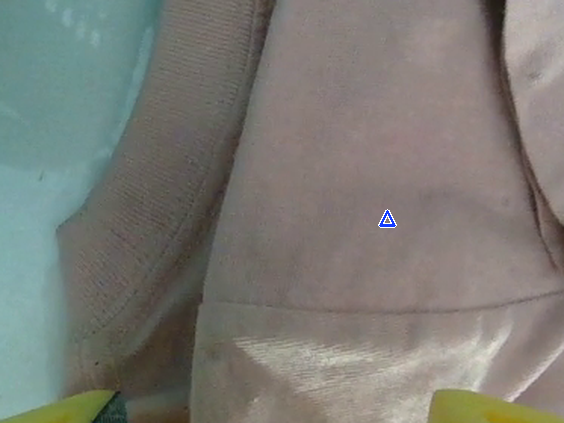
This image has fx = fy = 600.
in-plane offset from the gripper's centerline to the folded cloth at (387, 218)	3 centimeters right and 0 centimeters up
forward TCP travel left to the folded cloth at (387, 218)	7 centimeters
